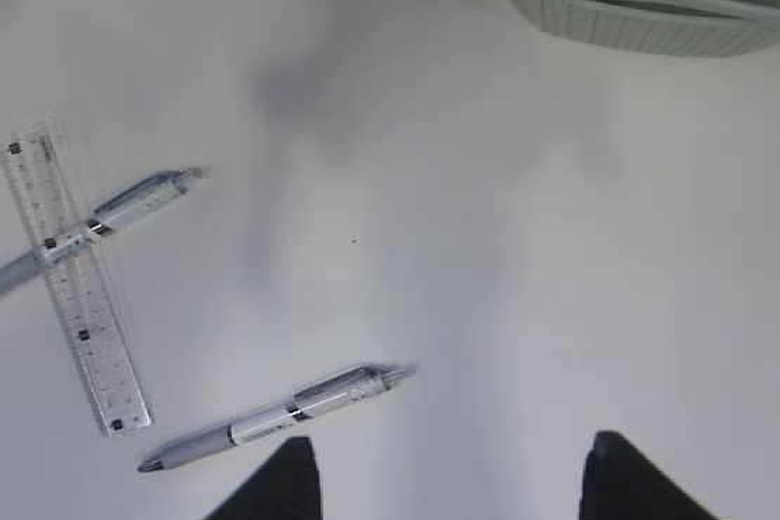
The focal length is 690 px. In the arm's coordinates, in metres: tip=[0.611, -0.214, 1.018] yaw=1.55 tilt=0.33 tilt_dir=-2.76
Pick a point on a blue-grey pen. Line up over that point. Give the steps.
Blue-grey pen: pixel (360, 384)
Going straight down, the gripper lands at: (497, 306)
Offset right in the picture ~ -0.067 m
Offset up in the picture ~ -0.038 m
Picture right, in the arm's axes = (cos(yaw), sin(yaw)) = (cos(1.55), sin(1.55)) = (0.021, 1.000)
Picture up, in the arm's axes = (-sin(yaw), cos(yaw)) = (-1.000, 0.021)
Move = offset right * picture right + offset up * picture up = -0.067 * (0.021, 1.000) + (-0.038) * (-1.000, 0.021) = (0.037, -0.068) m
Goal = tip + move = (0.611, -0.214) + (0.037, -0.068) = (0.648, -0.282) m
Length of the move = sqrt(0.037**2 + (-0.068)**2) = 0.077 m
Lined up before the move (within 0.02 m)? 0.077 >= 0.02, so no
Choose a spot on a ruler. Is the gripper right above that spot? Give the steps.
Ruler: pixel (35, 153)
Going straight down, the gripper lands at: (497, 306)
Offset right in the picture ~ -0.245 m
Offset up in the picture ~ 0.077 m
Picture right, in the arm's axes = (cos(yaw), sin(yaw)) = (cos(1.55), sin(1.55)) = (0.021, 1.000)
Picture up, in the arm's axes = (-sin(yaw), cos(yaw)) = (-1.000, 0.021)
Move = offset right * picture right + offset up * picture up = -0.245 * (0.021, 1.000) + 0.077 * (-1.000, 0.021) = (-0.082, -0.243) m
Goal = tip + move = (0.611, -0.214) + (-0.082, -0.243) = (0.529, -0.457) m
Length of the move = sqrt((-0.082)**2 + (-0.243)**2) = 0.256 m
Lined up (within 0.02 m)? 0.256 >= 0.02, so no
